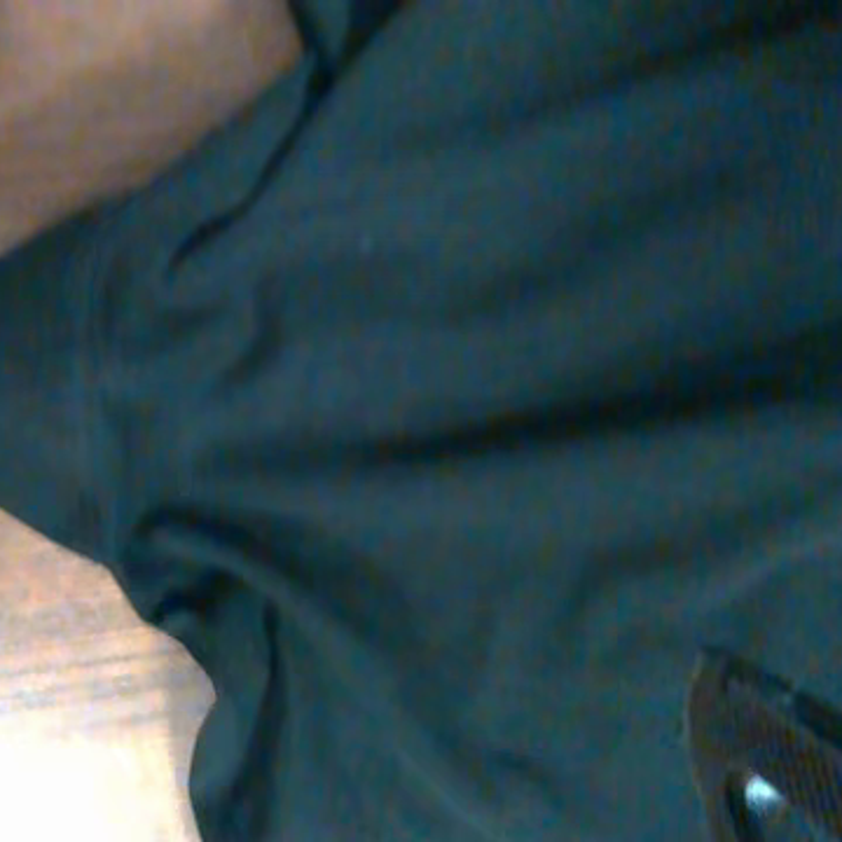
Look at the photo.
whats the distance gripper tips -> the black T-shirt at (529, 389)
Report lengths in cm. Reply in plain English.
That's about 17.8 cm.
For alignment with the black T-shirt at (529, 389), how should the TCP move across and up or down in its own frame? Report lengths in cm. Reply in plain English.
You'd move 7.0 cm right and 2.9 cm down.
